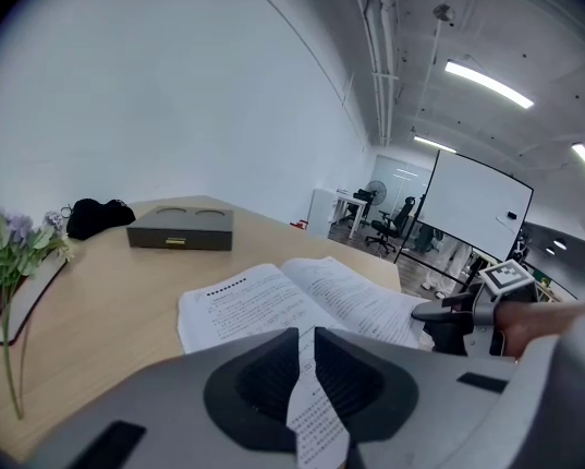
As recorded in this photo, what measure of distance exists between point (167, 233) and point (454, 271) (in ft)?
9.434

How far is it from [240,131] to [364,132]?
3716 mm

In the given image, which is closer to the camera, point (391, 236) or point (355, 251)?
point (355, 251)

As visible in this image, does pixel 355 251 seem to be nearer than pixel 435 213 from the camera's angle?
Yes

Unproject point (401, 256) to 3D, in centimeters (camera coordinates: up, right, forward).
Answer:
(-41.8, 217.1, 286.4)

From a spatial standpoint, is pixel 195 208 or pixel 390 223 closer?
pixel 195 208

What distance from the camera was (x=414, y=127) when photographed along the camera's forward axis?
3540mm

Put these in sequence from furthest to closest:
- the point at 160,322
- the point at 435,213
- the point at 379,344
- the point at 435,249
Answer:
1. the point at 435,249
2. the point at 435,213
3. the point at 160,322
4. the point at 379,344

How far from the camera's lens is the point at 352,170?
11.869 ft

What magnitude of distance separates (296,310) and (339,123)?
8.914 ft

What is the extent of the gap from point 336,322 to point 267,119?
4.394ft

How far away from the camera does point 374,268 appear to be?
0.425 metres

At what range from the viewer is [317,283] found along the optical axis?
0.284 metres

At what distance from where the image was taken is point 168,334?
5.93 inches

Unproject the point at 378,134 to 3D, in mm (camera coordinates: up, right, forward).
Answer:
(3054, 2517, 4209)

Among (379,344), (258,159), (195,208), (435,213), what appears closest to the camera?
(379,344)

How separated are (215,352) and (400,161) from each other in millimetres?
5817

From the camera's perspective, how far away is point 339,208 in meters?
3.933

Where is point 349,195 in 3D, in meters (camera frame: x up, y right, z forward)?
(0.875, 1.247, 3.499)

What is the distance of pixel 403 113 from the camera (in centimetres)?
346.5

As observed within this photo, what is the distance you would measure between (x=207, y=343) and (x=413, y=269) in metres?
3.150

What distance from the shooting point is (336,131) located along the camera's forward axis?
7.088 feet

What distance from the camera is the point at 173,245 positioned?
0.315 m
